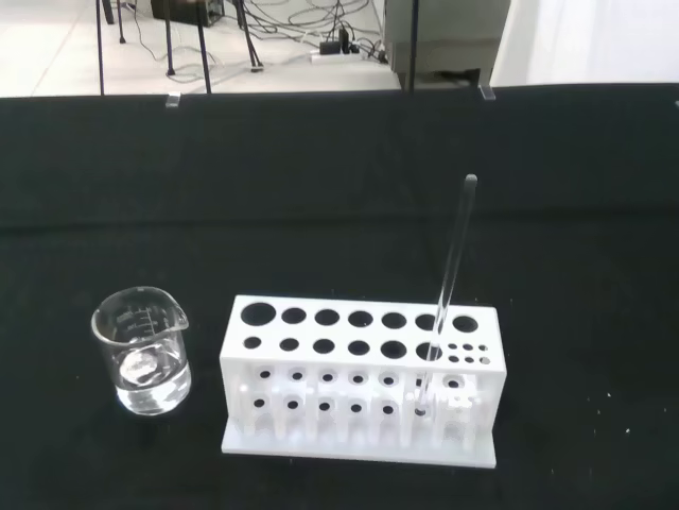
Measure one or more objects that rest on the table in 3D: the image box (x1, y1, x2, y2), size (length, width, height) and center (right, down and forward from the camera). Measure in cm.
white test tube rack: [220, 295, 506, 468], [22.6, 9.8, 8.8], [1.9, 10.7, 55.6] cm
glass beaker: [91, 287, 191, 415], [6.8, 6.7, 9.4], [-16.8, 8.7, 57.1] cm

